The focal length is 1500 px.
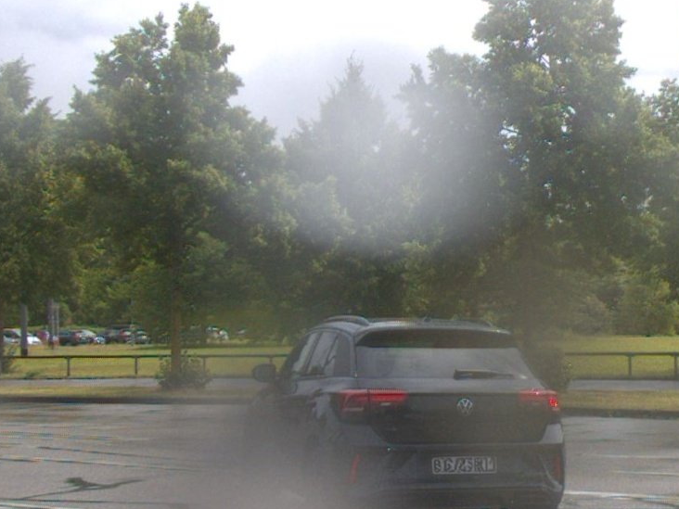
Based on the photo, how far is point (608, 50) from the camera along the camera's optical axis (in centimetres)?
3316

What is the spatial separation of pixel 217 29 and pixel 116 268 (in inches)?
261

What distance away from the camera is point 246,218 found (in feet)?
125

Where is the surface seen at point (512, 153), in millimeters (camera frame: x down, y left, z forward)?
(-2053, -3676, 31785)

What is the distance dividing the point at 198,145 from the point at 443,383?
28.0 meters

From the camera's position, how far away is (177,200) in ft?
120

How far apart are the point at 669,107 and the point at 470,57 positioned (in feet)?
29.1

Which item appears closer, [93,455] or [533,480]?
[533,480]

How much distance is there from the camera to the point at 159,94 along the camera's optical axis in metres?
39.1

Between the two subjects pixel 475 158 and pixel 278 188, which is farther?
pixel 278 188

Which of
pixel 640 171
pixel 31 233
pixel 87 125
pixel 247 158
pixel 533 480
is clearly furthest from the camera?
pixel 31 233

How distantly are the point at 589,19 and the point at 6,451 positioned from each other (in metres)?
17.2

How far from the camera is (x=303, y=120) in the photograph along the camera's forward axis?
1820 inches

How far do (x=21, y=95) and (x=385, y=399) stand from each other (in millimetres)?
42372

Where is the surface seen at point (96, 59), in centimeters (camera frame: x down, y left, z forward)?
(-463, 600, 3881)

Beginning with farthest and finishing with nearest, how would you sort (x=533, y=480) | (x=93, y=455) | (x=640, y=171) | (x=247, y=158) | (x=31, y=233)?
(x=31, y=233) → (x=247, y=158) → (x=640, y=171) → (x=93, y=455) → (x=533, y=480)

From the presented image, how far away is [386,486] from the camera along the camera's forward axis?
971 cm

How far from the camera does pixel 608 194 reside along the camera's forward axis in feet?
104

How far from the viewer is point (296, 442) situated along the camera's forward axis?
9.78 meters

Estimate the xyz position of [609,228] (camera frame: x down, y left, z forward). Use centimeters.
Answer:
(-53, -567, 3115)

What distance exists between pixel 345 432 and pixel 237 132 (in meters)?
29.8

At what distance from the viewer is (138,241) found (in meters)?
40.5

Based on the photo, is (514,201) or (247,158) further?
(247,158)
